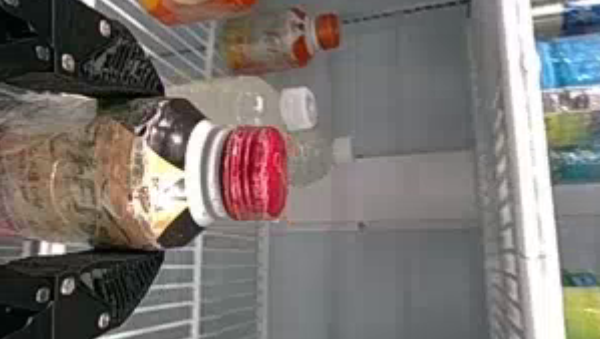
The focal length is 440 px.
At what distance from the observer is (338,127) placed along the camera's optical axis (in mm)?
610

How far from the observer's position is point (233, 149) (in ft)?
0.557

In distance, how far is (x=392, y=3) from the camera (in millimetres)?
564

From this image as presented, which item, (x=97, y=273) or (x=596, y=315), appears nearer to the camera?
(x=97, y=273)

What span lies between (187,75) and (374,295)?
0.346 metres

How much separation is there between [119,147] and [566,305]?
0.236 metres

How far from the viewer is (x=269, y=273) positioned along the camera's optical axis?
1.954 feet

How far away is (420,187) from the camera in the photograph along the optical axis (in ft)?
1.786

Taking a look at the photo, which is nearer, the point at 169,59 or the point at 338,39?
the point at 169,59

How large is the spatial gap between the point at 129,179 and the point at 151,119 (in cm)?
2.5

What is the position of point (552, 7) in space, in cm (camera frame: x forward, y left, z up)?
(39.4, -23.1, 14.9)

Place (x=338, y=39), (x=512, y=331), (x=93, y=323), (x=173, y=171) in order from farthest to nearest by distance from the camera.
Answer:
(x=338, y=39), (x=512, y=331), (x=173, y=171), (x=93, y=323)

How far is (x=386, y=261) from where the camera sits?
21.75 inches

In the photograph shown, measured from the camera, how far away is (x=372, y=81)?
603 millimetres

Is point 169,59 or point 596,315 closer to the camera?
point 596,315

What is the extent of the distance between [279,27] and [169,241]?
354 millimetres

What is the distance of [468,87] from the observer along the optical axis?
1.819 feet

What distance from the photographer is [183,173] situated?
0.166 m

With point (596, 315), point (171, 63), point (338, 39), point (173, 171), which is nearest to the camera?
point (173, 171)

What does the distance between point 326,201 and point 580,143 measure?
0.357m

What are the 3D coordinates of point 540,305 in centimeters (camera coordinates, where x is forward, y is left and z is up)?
(18.4, -10.3, -5.8)

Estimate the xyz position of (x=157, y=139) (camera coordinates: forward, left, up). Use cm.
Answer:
(16.3, 5.3, 1.1)

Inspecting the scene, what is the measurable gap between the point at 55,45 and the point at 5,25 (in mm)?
13
